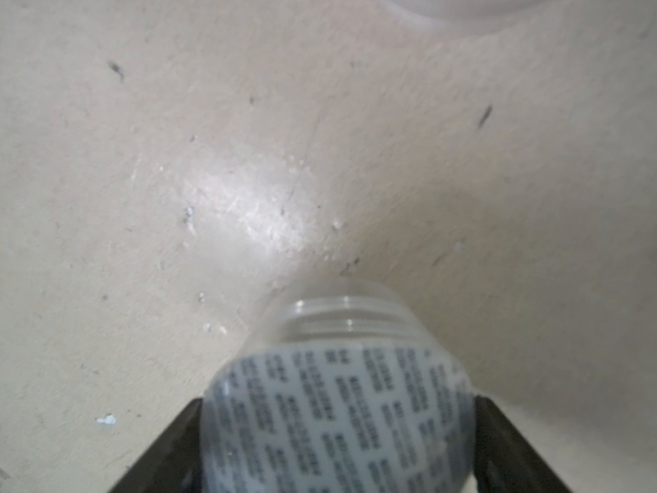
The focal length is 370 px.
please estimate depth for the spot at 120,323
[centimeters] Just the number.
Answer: 13.4
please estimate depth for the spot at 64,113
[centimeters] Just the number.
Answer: 11.2
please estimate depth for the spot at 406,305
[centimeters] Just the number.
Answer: 10.5
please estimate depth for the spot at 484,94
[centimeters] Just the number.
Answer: 8.3
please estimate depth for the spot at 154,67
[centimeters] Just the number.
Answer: 10.0
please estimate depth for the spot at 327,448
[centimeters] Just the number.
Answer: 7.5
